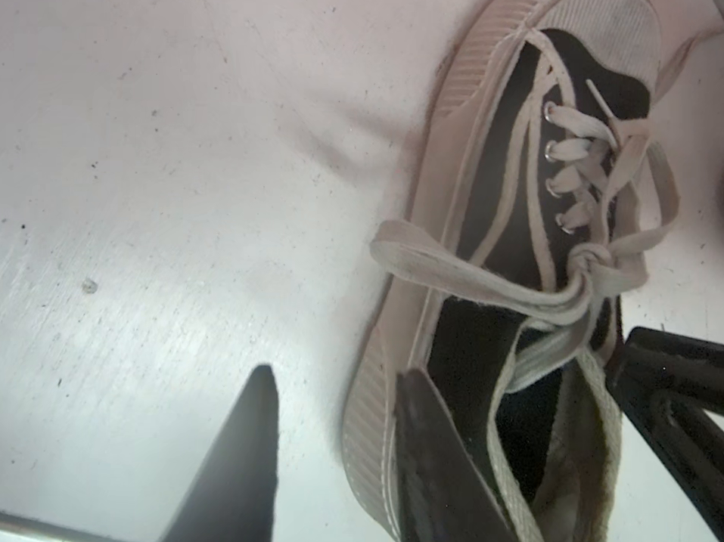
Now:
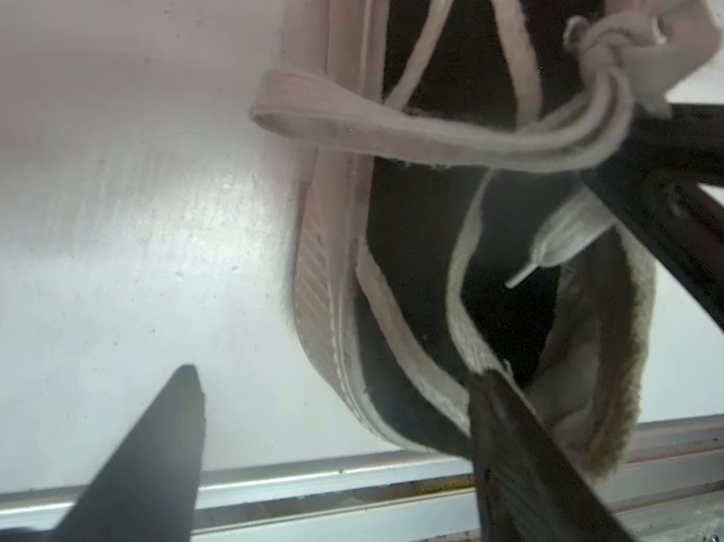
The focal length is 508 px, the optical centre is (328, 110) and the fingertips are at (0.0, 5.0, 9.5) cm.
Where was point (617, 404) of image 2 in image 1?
[590, 540]
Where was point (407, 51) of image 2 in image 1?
[476, 243]
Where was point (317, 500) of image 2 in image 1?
out of view
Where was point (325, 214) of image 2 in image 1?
[389, 347]
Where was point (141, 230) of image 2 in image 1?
[255, 328]
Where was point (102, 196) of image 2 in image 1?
[239, 296]
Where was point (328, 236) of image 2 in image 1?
[391, 364]
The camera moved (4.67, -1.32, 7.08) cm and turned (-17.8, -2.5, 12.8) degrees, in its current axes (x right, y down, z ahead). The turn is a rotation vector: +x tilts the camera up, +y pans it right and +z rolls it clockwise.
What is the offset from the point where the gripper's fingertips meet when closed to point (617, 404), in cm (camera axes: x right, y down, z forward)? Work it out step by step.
Match in image 1: (590, 540)
Lens distortion: small, but non-square pixels can throw off triangulation
Estimated depth ≈ 12.6 cm
Right of the camera ≈ 7.2 cm
Down from the camera ≈ 6.9 cm
Offset = (right, down, depth) - fingertips = (7.2, 6.9, 12.6) - (0.0, 5.0, 9.5) = (7.2, 1.9, 3.1) cm
Between the fingers? no
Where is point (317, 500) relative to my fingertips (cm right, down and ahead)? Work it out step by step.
Match in image 1: out of view, so can't triangulate
Estimated depth ≈ 19.7 cm
Right of the camera ≈ -0.4 cm
Down from the camera ≈ 14.2 cm
Offset = (right, down, depth) - fingertips = (-0.4, 14.2, 19.7) - (0.0, 5.0, 9.5) = (-0.4, 9.2, 10.2) cm
Between the fingers? no
